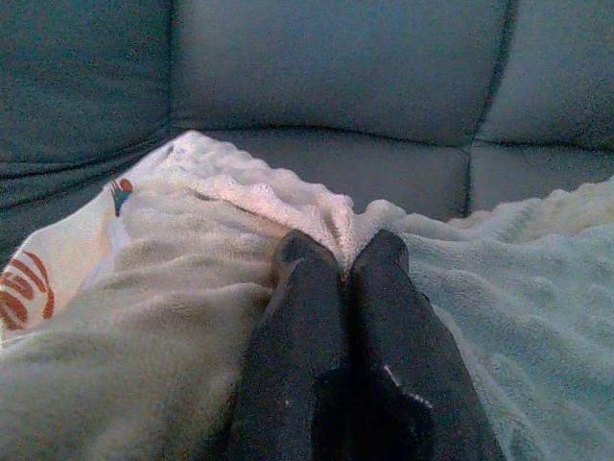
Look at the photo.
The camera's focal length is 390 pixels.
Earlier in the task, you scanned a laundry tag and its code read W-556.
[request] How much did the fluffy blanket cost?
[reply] I can't tell what the blanket cost from a photo.
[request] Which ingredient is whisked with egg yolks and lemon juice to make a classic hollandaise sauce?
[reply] Melted butter
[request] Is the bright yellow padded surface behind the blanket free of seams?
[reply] The padded surface is dark blue-grey rather than bright yellow, and it has visible seams.
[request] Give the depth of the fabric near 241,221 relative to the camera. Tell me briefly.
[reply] Roughly 12.6 cm.
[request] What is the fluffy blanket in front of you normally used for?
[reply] Keeping someone warm
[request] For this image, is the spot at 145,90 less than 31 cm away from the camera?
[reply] No
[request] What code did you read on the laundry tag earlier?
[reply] The laundry tag's code was W-556.
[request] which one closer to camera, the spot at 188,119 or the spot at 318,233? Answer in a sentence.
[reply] That would be the spot at 318,233.
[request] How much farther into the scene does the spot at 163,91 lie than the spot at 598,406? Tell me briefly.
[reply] Estimated 50.0 cm.
